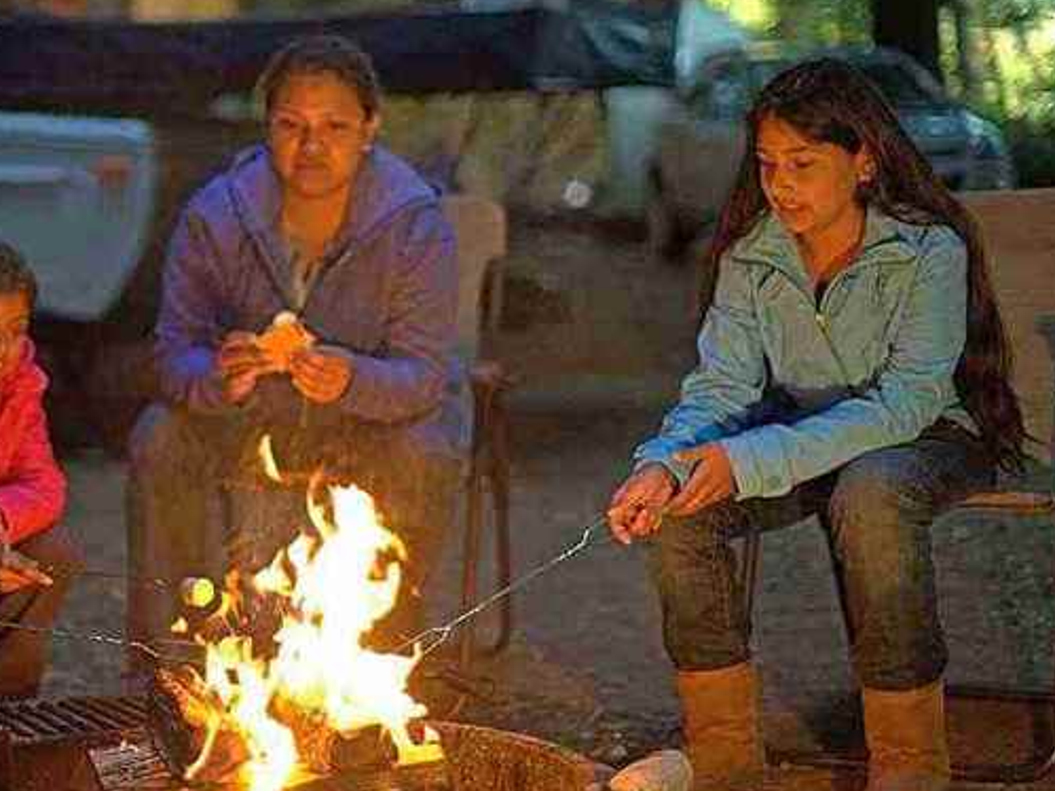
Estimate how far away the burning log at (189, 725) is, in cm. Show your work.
Edges: (154, 664), (231, 778)
True span ≈ 18.8 cm
Span in the image = √((231 - 154)² + (778 - 664)²) = 138 px
Focal length ≈ 2440 px
Distance = focal length × true span / span in the image = 2440 × 18.8 / 138 = 332.4 cm
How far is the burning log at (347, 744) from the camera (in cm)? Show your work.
Edges: (294, 736), (395, 755)
True span ≈ 14.1 cm
Span in the image = √((395 - 294)² + (755 - 736)²) = 103 px
Distance = focal length × true span / span in the image = 2440 × 14.1 / 103 = 334.0 cm
